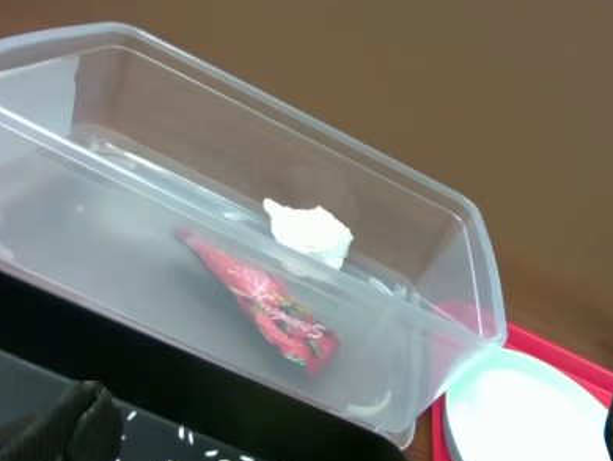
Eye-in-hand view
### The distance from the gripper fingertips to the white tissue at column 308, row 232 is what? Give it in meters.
0.286 m

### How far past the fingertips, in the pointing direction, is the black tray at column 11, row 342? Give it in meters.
0.124 m

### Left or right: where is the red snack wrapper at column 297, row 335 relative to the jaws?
left

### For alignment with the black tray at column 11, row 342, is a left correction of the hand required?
yes

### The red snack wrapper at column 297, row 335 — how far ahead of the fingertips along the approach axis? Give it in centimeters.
15.6 cm

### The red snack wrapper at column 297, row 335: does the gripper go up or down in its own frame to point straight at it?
down

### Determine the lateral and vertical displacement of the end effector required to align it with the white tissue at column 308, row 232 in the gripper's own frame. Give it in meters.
left by 0.041 m, then down by 0.096 m

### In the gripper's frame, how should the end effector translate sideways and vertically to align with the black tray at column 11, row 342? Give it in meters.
left by 0.171 m, then down by 0.085 m

